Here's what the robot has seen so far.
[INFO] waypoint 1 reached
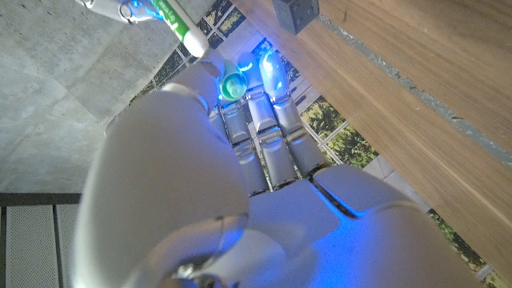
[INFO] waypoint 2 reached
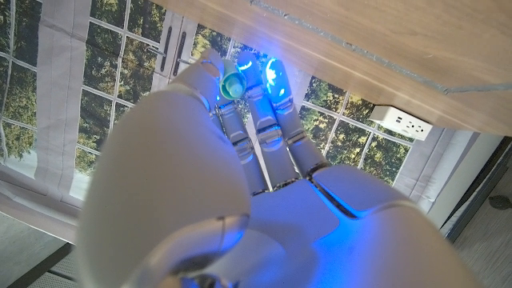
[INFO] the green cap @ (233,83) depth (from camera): 12 centimeters.
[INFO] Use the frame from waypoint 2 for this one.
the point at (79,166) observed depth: 66 centimeters.
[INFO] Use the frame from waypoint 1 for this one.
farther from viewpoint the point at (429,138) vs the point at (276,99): The point at (429,138).
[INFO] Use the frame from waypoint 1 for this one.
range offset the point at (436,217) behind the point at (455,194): 10 centimeters.
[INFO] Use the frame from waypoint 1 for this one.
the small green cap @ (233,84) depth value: 13 centimeters.
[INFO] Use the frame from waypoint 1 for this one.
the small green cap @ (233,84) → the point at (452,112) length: 28 centimeters.
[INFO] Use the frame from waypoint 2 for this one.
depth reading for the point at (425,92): 34 centimeters.
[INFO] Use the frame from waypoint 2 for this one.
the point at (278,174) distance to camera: 12 centimeters.
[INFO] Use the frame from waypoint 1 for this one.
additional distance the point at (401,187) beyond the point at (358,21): 18 centimeters.
